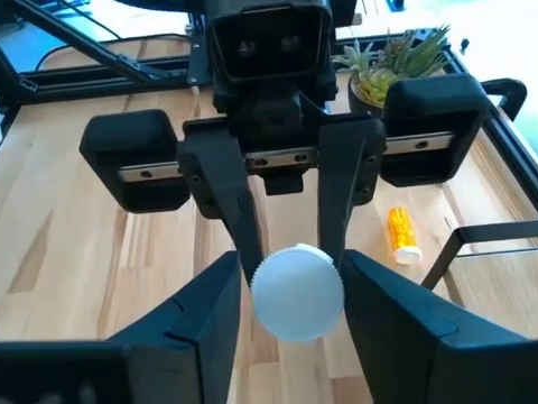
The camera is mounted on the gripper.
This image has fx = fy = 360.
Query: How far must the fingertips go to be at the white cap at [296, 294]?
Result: Approx. 1.1 centimetres.
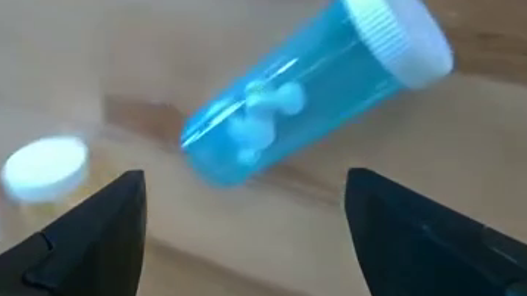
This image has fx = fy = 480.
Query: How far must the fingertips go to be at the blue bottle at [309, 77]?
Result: Approx. 2.8 centimetres.
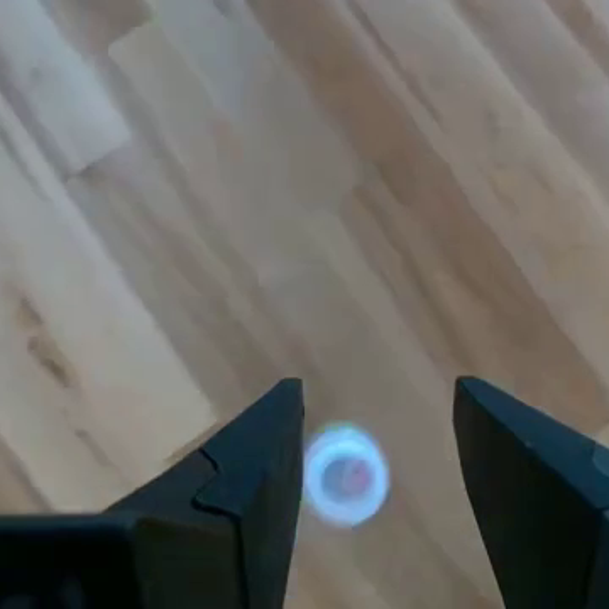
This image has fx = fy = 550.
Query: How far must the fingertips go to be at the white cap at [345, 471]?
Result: Approx. 10.8 centimetres.
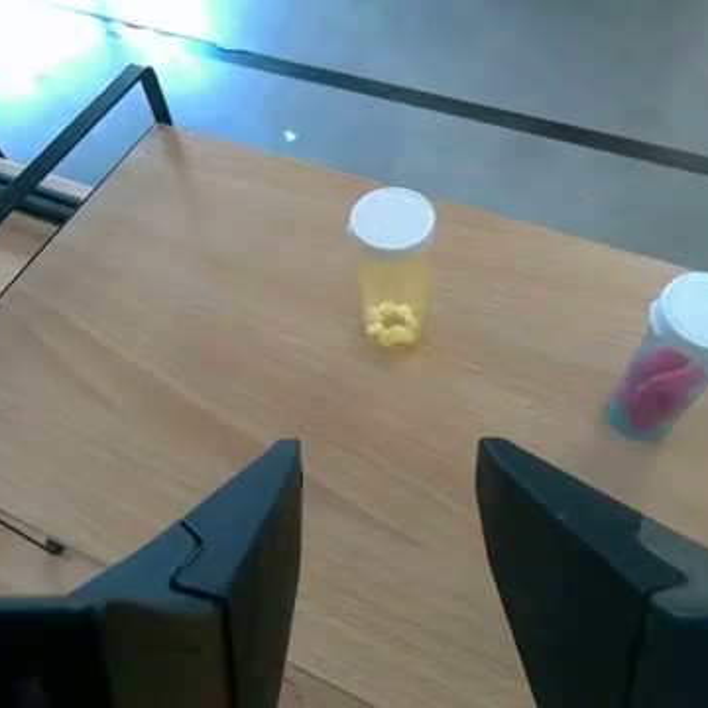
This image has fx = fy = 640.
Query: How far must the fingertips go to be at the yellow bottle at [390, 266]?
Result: Approx. 10.4 centimetres.
